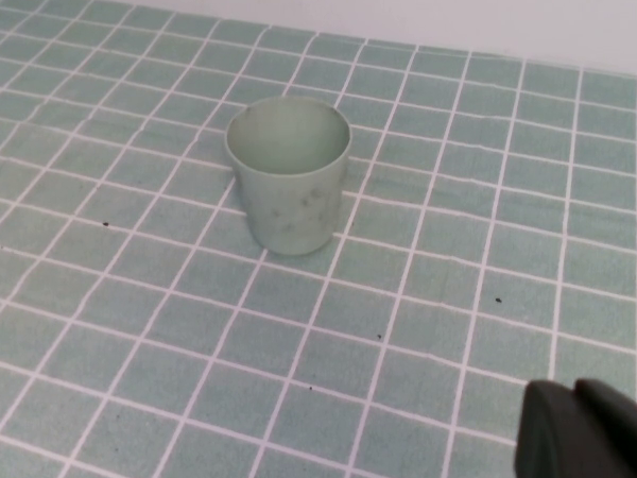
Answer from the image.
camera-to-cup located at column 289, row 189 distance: 0.37m.
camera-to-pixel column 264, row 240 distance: 0.44m.
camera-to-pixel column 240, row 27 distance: 0.64m.
